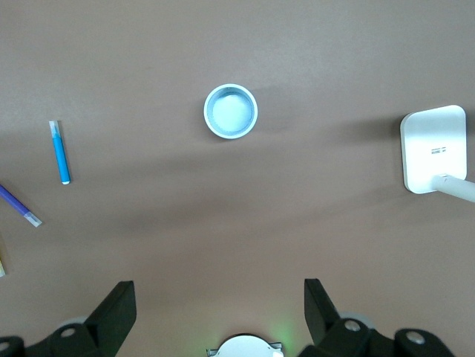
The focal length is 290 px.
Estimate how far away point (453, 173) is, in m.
0.58
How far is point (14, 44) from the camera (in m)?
0.55
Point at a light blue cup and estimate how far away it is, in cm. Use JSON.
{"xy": [230, 105], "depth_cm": 54.9}
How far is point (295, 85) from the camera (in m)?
0.56
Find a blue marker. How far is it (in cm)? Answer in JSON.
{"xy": [53, 124], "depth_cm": 57.8}
